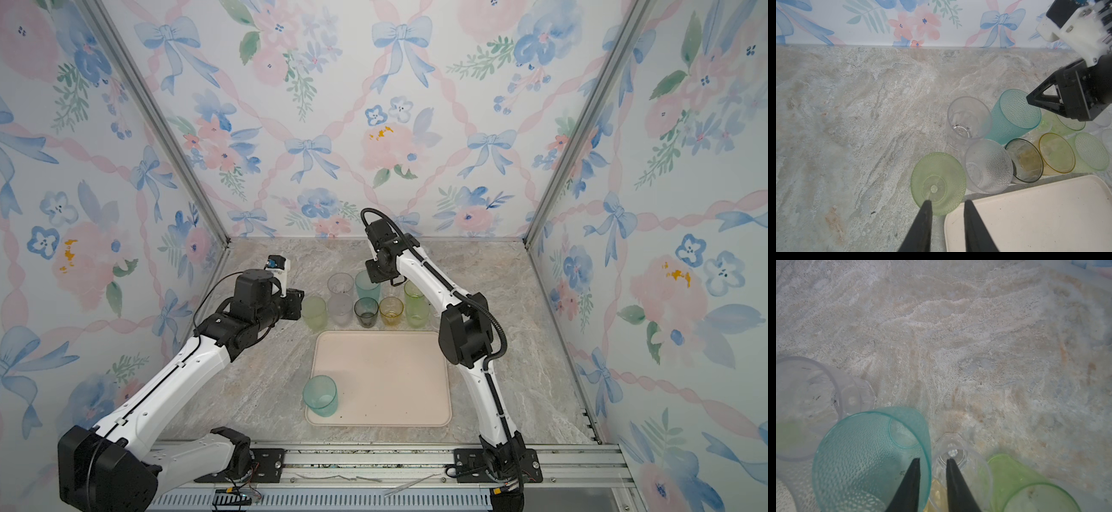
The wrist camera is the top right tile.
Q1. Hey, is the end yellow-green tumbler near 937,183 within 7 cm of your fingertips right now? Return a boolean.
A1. false

